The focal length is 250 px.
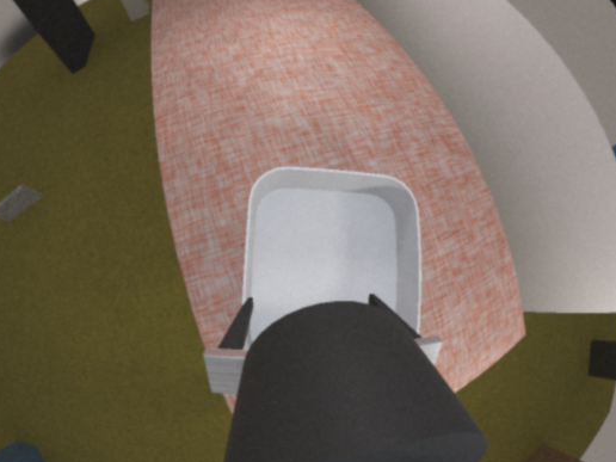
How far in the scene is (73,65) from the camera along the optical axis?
1123 mm

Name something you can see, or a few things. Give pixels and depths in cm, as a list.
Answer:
- bin (330, 244): 36.1 cm

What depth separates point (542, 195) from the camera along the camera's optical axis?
1.274ft

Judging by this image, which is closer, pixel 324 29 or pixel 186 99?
pixel 186 99

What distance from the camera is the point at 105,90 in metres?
1.189

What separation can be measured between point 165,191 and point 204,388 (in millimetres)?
1010

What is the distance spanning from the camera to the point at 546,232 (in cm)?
39.8

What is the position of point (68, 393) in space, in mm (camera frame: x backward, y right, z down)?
(-772, -1379, 965)

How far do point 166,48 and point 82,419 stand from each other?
1869 millimetres

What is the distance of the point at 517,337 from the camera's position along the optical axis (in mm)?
374

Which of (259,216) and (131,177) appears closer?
(259,216)

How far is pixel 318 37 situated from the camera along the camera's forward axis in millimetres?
460

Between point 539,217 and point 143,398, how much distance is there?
1.650m

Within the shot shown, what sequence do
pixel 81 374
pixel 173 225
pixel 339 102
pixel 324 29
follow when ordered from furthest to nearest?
pixel 81 374
pixel 324 29
pixel 339 102
pixel 173 225

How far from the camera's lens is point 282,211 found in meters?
0.362

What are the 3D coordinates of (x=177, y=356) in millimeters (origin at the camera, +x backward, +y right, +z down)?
(-950, -587, 577)

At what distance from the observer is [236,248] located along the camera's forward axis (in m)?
0.346

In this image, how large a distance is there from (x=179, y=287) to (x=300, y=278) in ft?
2.949
